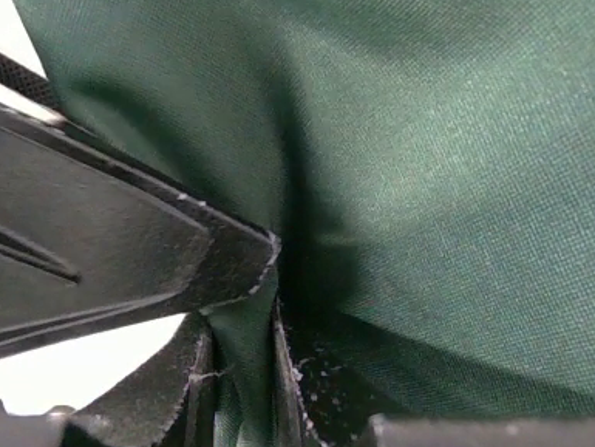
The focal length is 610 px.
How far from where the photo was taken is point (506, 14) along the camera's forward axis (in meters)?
0.088

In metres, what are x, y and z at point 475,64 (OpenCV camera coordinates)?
(0.027, -0.024, 0.094)

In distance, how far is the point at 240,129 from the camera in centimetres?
12.0

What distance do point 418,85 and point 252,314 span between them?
0.181 feet

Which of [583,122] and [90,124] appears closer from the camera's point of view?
[583,122]

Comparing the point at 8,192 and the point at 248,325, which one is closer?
the point at 8,192

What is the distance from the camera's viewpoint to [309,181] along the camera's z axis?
12.2cm

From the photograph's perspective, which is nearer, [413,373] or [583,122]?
[583,122]

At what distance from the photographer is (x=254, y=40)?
0.116m

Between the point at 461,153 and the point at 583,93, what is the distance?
20 millimetres

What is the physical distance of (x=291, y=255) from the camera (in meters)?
0.132

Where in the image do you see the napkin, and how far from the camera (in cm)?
(252, 381), 12.7 cm

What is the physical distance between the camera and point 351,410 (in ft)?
0.271

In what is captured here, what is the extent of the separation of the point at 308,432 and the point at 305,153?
61mm

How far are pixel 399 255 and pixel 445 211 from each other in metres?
0.013

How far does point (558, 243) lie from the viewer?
0.092m

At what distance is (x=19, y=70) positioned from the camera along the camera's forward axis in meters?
0.125

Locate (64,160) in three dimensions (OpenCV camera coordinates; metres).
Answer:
(-0.041, -0.011, 0.103)
